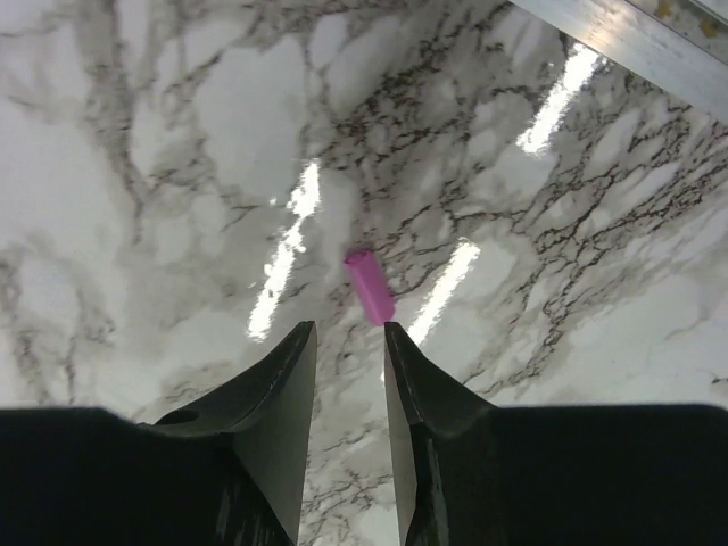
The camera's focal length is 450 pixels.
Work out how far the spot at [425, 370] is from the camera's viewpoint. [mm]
~100 mm.

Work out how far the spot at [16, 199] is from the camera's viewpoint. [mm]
~176 mm.

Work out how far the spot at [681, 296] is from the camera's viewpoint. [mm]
~186 mm.

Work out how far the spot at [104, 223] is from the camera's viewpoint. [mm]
~179 mm.

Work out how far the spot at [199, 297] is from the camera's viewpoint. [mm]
~195 mm.

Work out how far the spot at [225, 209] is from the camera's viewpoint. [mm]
~175 mm.

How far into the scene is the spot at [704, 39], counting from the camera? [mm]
~145 mm.

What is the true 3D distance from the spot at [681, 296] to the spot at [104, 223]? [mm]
~241 mm.

